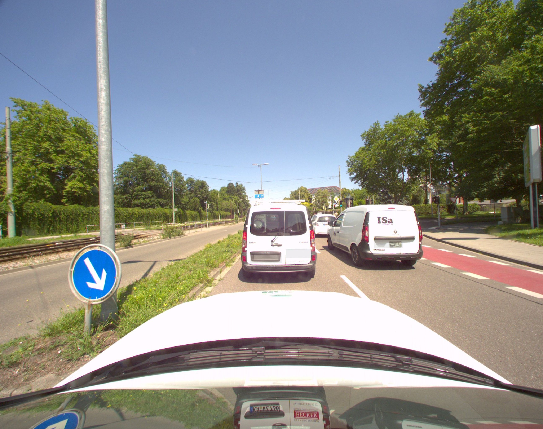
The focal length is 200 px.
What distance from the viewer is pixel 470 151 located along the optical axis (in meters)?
16.3

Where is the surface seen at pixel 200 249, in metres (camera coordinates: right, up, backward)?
(-3.42, -1.63, -9.31)

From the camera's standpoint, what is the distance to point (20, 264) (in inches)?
292

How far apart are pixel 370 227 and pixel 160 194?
49.2 meters

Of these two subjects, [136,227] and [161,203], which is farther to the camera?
[161,203]

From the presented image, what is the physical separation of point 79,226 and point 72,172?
848 cm

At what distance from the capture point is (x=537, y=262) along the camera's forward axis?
5574 millimetres

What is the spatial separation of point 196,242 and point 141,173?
36747 millimetres

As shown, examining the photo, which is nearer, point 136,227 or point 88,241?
point 88,241

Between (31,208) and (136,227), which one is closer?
(31,208)

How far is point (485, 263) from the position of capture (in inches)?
233

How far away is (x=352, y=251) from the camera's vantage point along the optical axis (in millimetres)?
6212

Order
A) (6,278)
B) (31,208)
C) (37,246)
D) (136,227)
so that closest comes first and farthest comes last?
(6,278)
(37,246)
(31,208)
(136,227)

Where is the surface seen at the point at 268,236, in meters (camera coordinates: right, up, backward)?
(-0.14, -0.51, -4.53)

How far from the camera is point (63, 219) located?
810 inches

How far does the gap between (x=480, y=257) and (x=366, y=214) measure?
4776mm

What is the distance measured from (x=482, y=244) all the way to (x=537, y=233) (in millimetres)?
3409

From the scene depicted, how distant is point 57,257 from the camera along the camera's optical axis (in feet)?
29.4

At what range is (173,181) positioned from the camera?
43.2 meters

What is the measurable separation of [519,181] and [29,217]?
40662mm

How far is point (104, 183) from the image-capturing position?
93.0 feet

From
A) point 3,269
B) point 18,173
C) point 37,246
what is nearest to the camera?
point 3,269

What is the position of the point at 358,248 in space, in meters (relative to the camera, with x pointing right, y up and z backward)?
(2.30, -0.96, -5.60)
